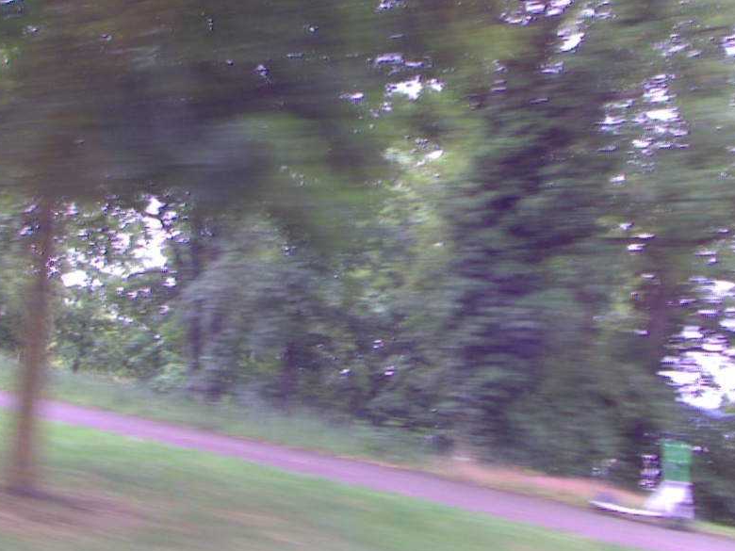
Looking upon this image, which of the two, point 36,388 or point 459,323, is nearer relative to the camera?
point 36,388

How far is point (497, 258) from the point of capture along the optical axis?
48.2 ft

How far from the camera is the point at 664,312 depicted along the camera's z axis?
2006cm

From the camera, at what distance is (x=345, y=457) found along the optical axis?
609 inches

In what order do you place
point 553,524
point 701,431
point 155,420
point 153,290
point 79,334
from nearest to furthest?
point 553,524, point 701,431, point 155,420, point 153,290, point 79,334

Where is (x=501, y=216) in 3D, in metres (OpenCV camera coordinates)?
(2.11, -0.88, 14.90)

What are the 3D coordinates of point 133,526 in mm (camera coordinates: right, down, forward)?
(-1679, 1729, 6485)

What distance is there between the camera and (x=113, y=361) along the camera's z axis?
4608 cm

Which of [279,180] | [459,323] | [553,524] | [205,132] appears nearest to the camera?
[279,180]

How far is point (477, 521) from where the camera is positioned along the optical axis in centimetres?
942

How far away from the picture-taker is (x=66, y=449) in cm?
984

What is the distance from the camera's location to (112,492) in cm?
773

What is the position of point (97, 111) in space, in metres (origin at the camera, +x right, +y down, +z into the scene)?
(-1.43, -0.82, 5.04)

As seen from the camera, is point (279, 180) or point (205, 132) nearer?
point (279, 180)

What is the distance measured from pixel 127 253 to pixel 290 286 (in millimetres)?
10379

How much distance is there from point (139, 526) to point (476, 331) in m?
8.73

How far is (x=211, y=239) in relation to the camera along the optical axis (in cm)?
583

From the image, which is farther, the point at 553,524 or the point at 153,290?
the point at 153,290

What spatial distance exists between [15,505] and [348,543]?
2495mm

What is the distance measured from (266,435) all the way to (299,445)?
99 centimetres

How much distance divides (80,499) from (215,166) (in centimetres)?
346

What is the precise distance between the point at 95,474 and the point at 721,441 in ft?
42.7

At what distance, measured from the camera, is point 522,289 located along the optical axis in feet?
50.3
